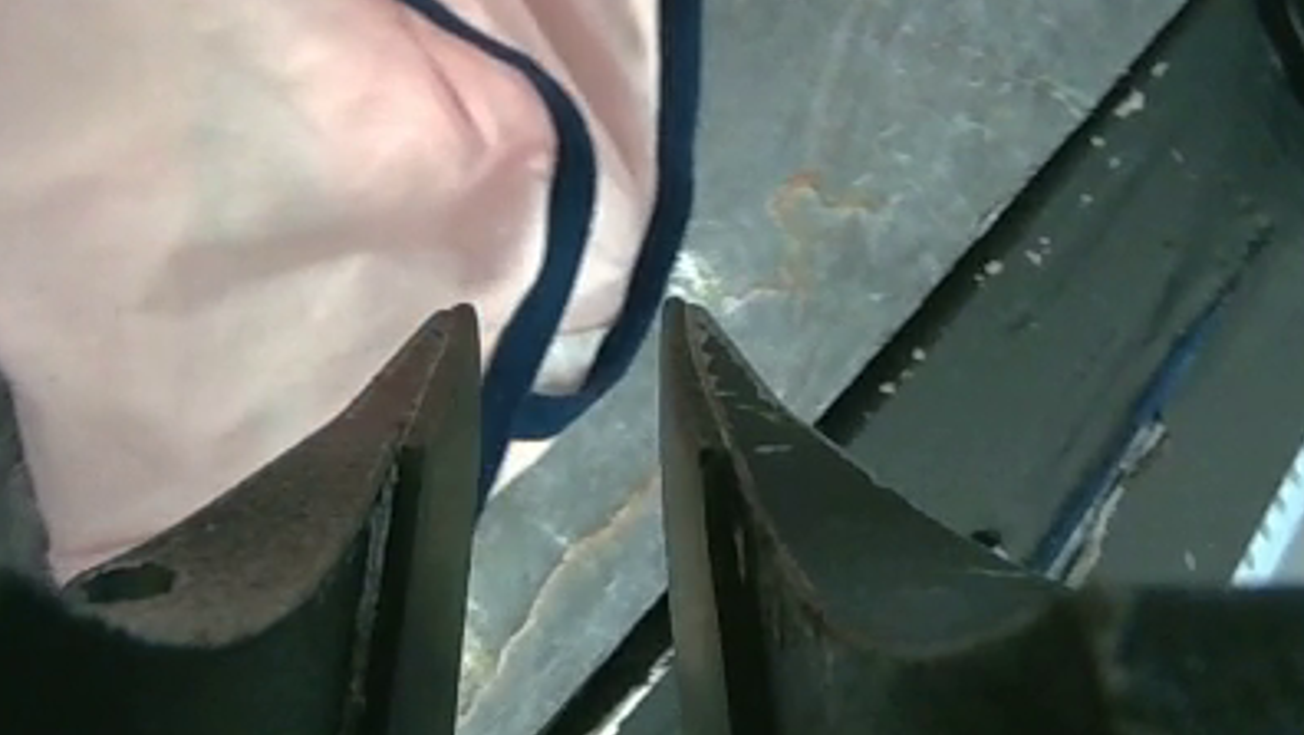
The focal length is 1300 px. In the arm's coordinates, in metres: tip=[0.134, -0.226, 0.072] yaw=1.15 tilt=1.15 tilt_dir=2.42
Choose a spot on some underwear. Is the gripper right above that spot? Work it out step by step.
Underwear: at (271, 44)
Spot straight below the gripper: (341, 361)
Error right in the image ≈ -0.018 m
Error up in the image ≈ 0.047 m
Image right, in the arm's axes = (cos(yaw), sin(yaw)) = (cos(1.15), sin(1.15)) = (0.408, 0.913)
Image up, in the arm's axes = (-sin(yaw), cos(yaw)) = (-0.913, 0.408)
Move = error right × image right + error up × image up = -0.018 × (0.408, 0.913) + 0.047 × (-0.913, 0.408) = (-0.050, 0.003) m
Target = tip + move = (0.134, -0.226) + (-0.050, 0.003) = (0.084, -0.223) m
Distance to move = √((-0.050)² + 0.003²) = 0.050 m
Lined up (within 0.02 m)? 0.050 ≥ 0.02, so no
